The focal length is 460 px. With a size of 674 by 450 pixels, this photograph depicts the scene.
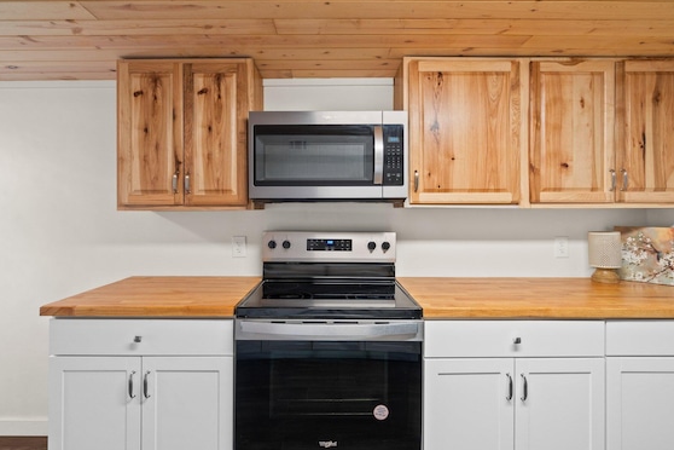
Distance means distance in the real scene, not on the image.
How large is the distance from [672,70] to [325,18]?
5.45 ft

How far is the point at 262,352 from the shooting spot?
69.1 inches

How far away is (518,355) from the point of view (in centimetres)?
175

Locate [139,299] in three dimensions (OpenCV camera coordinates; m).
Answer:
(-0.82, 0.31, 1.89)

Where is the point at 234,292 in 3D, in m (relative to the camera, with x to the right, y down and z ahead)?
(-0.46, 0.30, 2.04)

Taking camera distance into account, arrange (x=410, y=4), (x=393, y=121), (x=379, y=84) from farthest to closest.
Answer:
(x=379, y=84) > (x=393, y=121) > (x=410, y=4)

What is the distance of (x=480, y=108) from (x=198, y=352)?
163 cm

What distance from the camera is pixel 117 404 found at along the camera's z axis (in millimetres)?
1751

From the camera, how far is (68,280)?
258cm

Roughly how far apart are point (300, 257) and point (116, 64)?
130 centimetres

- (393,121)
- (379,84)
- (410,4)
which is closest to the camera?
(410,4)

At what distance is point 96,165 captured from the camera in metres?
2.56

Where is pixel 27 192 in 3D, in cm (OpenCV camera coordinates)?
(-174, -18, 256)

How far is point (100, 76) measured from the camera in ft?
8.13

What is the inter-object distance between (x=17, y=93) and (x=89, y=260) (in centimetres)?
102

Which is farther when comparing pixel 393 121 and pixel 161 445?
pixel 393 121

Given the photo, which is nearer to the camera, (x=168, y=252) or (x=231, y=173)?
(x=231, y=173)

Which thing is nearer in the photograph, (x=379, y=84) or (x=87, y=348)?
(x=87, y=348)

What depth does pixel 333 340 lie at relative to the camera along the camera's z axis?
1753mm

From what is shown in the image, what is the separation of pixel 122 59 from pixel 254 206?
0.92 m

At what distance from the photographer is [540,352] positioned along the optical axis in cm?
175

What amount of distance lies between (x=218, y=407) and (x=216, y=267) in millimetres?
931

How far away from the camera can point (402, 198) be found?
212 cm
